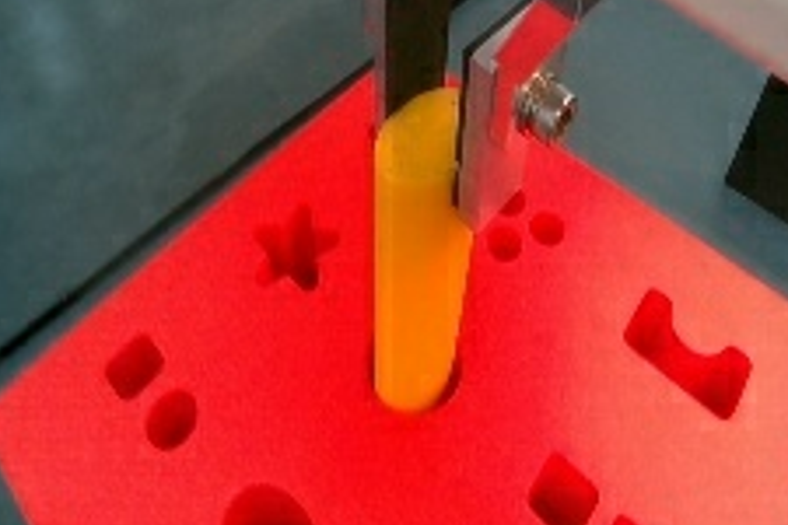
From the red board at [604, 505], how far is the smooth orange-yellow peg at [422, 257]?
Around 3.4 inches, point to point.
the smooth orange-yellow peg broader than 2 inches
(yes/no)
No.
